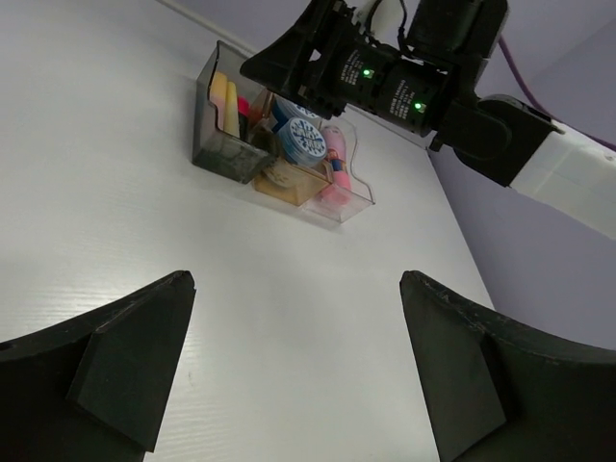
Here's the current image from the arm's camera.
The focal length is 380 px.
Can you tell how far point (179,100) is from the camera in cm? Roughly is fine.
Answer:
46
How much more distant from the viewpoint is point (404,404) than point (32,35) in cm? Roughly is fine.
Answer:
9
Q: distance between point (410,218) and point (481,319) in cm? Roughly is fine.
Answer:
65
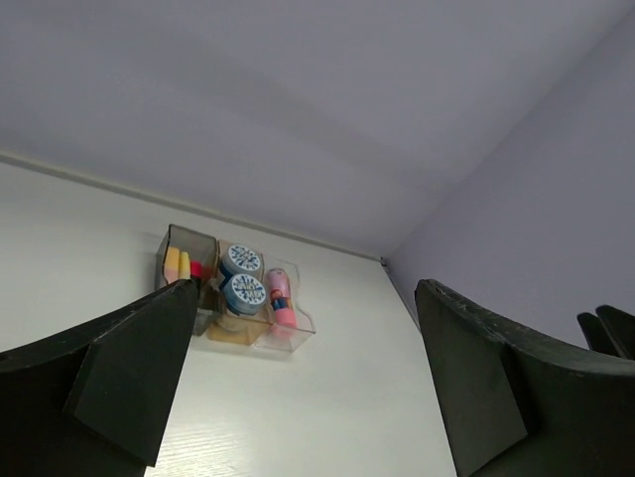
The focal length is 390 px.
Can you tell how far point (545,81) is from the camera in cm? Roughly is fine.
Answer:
88
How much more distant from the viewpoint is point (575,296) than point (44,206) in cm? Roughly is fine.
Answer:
21
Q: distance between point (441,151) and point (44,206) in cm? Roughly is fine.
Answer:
80
